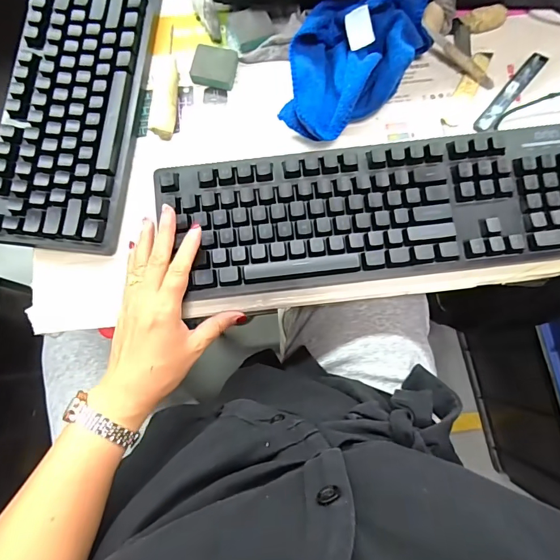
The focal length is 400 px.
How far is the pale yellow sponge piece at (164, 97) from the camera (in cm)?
43.5
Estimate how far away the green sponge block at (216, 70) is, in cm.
44.0
